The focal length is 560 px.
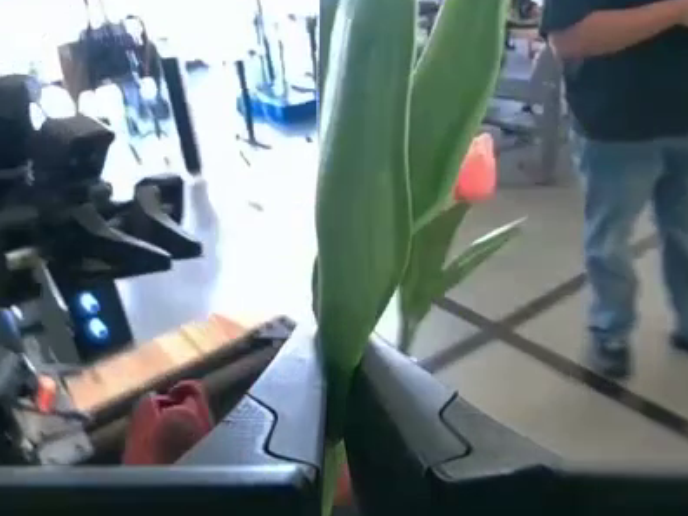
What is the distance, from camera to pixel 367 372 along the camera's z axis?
0.278 feet

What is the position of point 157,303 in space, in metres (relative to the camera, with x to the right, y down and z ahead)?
(-0.857, 0.205, 2.512)

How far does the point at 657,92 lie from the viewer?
1.403 m

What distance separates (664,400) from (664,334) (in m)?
0.339

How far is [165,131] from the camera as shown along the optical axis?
3939mm

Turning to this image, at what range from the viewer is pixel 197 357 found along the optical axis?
2.373 ft

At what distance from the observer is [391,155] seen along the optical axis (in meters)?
0.087

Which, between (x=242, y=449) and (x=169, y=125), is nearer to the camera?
(x=242, y=449)

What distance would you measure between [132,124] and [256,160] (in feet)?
3.007

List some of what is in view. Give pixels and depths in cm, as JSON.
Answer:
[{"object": "leaves", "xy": [379, 157], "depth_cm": 8.6}]

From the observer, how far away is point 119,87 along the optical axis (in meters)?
3.677

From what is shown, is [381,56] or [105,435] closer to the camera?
[381,56]

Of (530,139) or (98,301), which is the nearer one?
(98,301)

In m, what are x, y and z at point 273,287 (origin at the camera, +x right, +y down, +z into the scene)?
(-0.326, 0.132, 2.554)

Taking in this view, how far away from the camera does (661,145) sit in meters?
1.508

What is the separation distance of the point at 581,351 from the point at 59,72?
336.8cm

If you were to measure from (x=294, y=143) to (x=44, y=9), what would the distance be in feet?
6.564

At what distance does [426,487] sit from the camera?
6.0 centimetres
